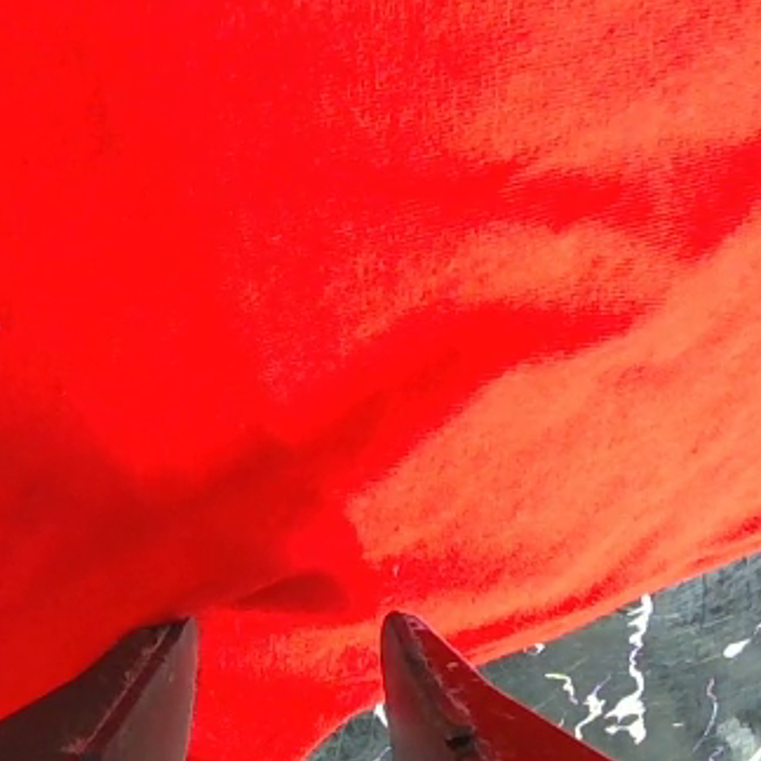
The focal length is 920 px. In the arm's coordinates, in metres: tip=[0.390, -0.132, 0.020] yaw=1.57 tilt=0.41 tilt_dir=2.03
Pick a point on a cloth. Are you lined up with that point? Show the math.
Cloth: at (22, 301)
Where the gripper would land: (275, 615)
Gap right in the image ~ -0.030 m
Gap up in the image ~ 0.059 m
Image right, in the arm's axes = (cos(yaw), sin(yaw)) = (cos(1.57), sin(1.57)) = (0.001, 1.000)
Image up, in the arm's axes = (-sin(yaw), cos(yaw)) = (-1.000, 0.001)
Move = gap right * image right + gap up * image up = -0.030 * (0.001, 1.000) + 0.059 * (-1.000, 0.001) = (-0.059, -0.030) m
Target = tip + move = (0.390, -0.132) + (-0.059, -0.030) = (0.331, -0.162) m
Distance to move = sqrt((-0.059)**2 + (-0.030)**2) = 0.066 m
Lined up (within 0.02 m)? 0.066 >= 0.02, so no
